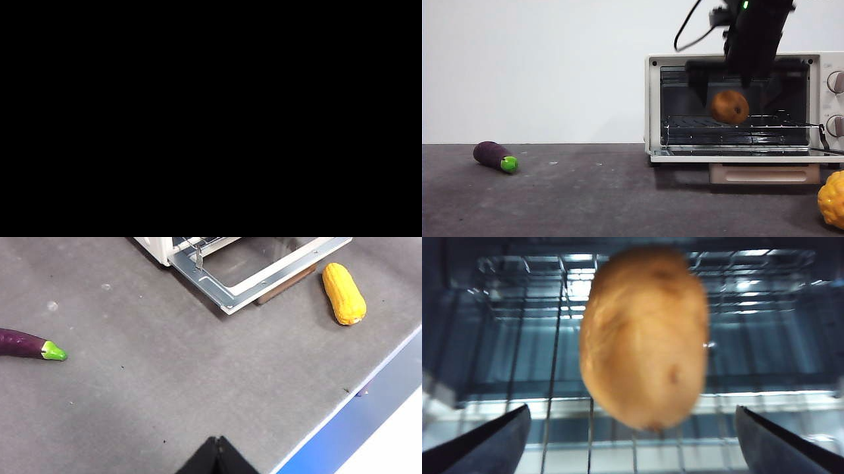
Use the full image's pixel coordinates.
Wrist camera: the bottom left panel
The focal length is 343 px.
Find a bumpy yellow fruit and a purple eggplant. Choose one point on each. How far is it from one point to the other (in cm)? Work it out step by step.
Bumpy yellow fruit: pixel (345, 293), depth ~ 55.0 cm
Purple eggplant: pixel (6, 341), depth ~ 48.8 cm
Gap across the image ~ 50.7 cm
Depth gap = 55.0 - 48.8 = 6.2 cm
Straight-line distance = sqrt(gap across the image**2 + depth gap**2) = sqrt(50.7**2 + 6.2**2) = 51.1 cm
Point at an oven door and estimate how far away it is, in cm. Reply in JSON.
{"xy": [272, 252], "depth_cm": 65.1}
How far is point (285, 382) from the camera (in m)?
0.505
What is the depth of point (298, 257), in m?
0.585
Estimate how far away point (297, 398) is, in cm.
49.1
